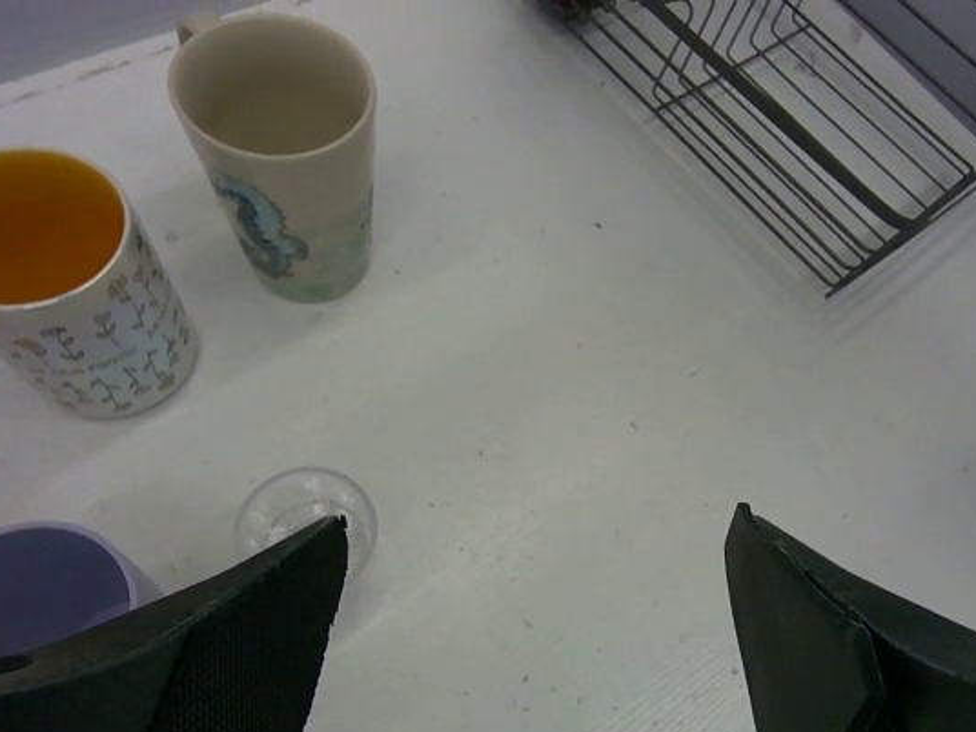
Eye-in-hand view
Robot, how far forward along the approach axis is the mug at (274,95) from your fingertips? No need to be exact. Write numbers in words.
thirty-one centimetres
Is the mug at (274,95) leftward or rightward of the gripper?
left
